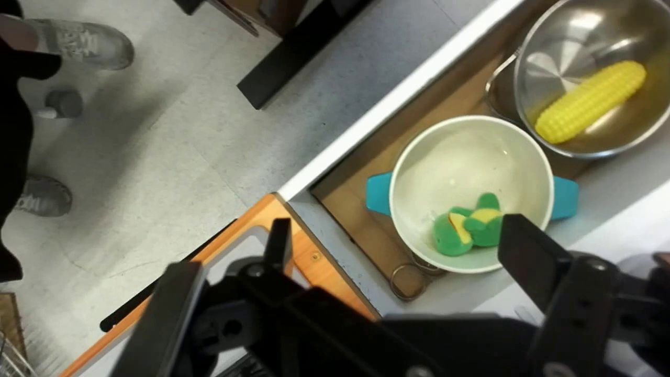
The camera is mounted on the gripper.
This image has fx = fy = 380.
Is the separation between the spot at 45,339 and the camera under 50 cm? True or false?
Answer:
False.
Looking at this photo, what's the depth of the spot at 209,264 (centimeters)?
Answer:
30 cm.
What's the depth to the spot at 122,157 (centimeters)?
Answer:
98 cm.
